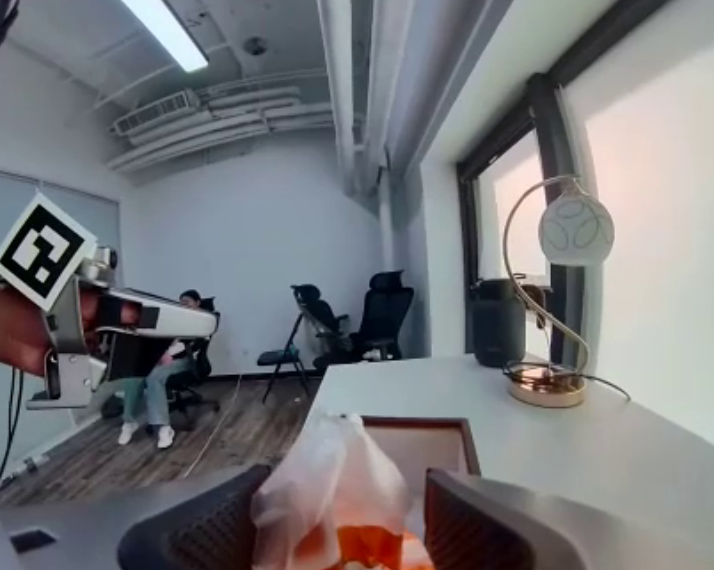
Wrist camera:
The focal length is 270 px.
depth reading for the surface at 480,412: 0.40 m
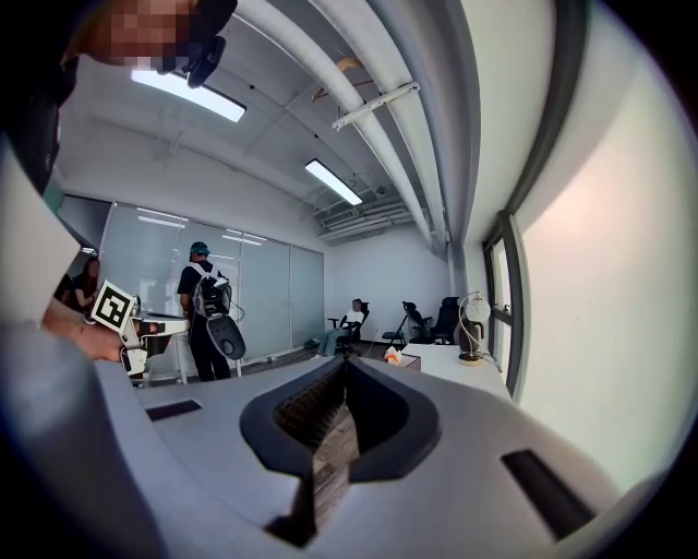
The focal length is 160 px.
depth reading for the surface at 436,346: 1.14 m
